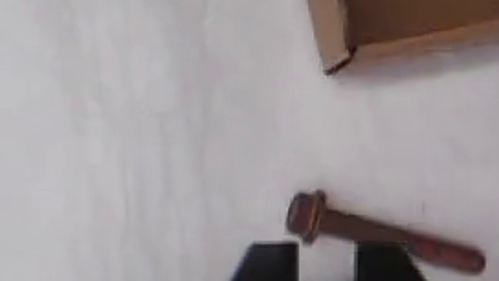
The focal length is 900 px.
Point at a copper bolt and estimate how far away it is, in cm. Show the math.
Pixel: (312, 219)
Endpoints: (289, 212), (476, 248)
Apparent size = sqrt((476 - 289)^2 + (248 - 212)^2) = 190 px
True size: about 6.7 cm
Depth = focal length * true size / apparent size = 900 * 6.7 / 190 = 31.7 cm
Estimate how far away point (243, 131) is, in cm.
32.1
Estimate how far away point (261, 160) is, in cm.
32.0
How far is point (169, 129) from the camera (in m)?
0.317
